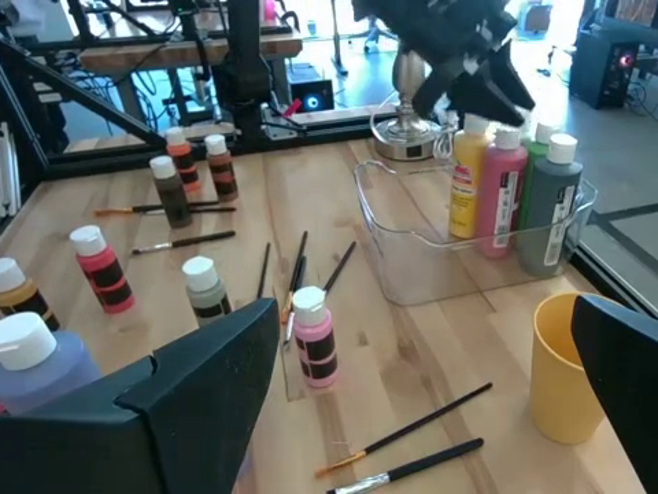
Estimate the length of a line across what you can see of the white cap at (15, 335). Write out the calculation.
Real size ≈ 3.1 cm
Endpoints: (5, 318), (34, 365)
Size in pixels = sqrt((34 - 5)^2 + (365 - 318)^2) = 55 px
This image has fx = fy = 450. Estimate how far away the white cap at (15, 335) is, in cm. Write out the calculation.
Distance = focal length * real size / size in pixels = 450 * 3.1 / 55 = 25.4 cm
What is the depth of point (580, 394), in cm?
31.5
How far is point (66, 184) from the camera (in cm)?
75.0
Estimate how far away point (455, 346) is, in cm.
45.1
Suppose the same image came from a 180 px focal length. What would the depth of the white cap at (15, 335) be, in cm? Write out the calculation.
Distance = focal length * real size / size in pixels = 180 * 3.1 / 55 = 10.1 cm
